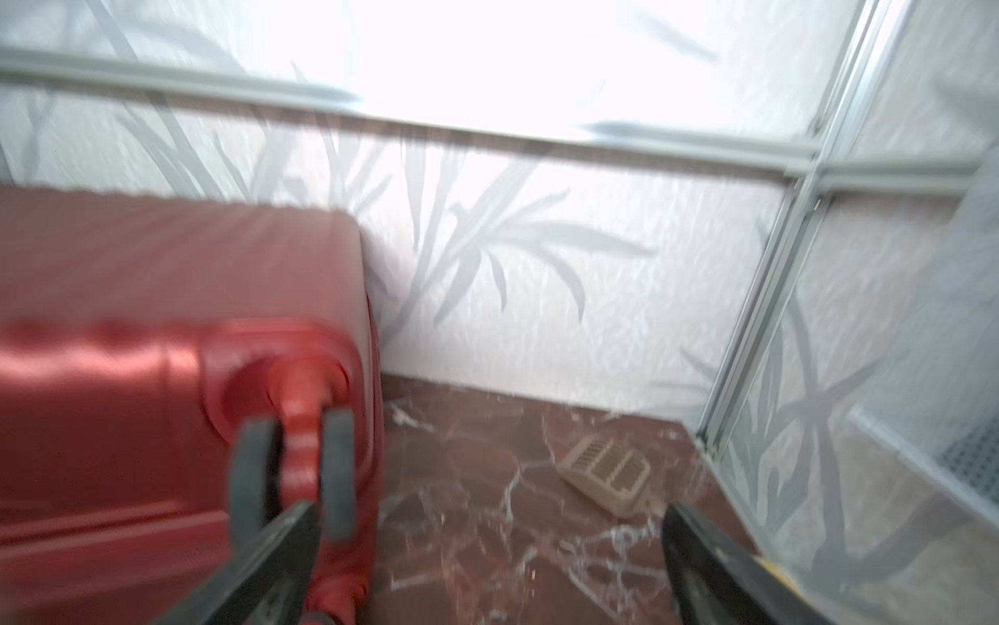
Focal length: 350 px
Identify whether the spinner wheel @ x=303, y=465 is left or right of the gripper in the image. Looks like left.
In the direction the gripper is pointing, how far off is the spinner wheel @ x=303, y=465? The spinner wheel @ x=303, y=465 is 2.0 inches ahead.
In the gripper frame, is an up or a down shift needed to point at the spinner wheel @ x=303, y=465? The gripper should go down.
